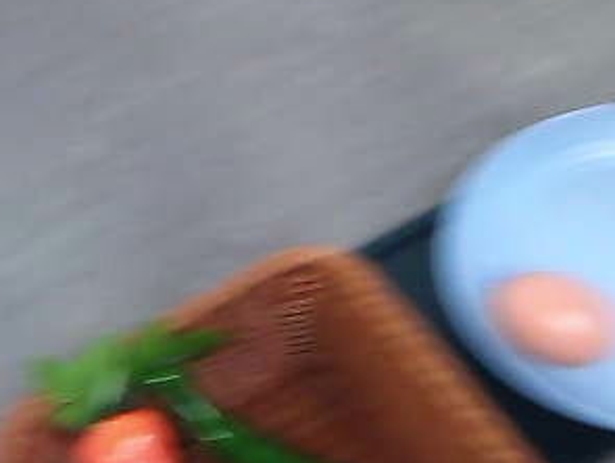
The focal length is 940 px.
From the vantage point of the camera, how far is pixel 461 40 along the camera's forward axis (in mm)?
633

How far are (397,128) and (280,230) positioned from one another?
0.338 ft

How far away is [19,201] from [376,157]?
22.5cm

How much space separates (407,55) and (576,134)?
0.138 m

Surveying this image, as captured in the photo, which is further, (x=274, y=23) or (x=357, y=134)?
(x=274, y=23)

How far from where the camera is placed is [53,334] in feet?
1.755

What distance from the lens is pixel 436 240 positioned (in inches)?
21.10

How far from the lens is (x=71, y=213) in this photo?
589 mm

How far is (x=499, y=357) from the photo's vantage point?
472 mm

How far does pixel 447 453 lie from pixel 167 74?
1.174 feet

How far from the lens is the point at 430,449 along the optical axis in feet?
1.353

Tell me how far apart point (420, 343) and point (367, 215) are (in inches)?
5.87

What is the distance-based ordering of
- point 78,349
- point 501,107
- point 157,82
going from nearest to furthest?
1. point 78,349
2. point 501,107
3. point 157,82

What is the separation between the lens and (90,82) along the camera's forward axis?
0.658 m

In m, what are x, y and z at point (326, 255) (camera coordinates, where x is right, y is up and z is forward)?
(0.009, -0.012, 0.460)

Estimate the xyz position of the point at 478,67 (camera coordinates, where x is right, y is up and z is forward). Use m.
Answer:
(0.111, 0.106, 0.616)

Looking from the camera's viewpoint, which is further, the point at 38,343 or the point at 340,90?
the point at 340,90

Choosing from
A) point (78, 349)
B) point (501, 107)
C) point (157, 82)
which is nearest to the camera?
point (78, 349)

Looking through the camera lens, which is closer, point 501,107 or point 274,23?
point 501,107

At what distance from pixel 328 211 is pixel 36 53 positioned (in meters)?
0.265

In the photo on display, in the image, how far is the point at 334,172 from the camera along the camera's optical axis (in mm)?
579

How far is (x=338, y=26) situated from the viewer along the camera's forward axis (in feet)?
2.158

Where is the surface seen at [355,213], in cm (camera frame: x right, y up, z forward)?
(2.8, 1.0, 55.8)
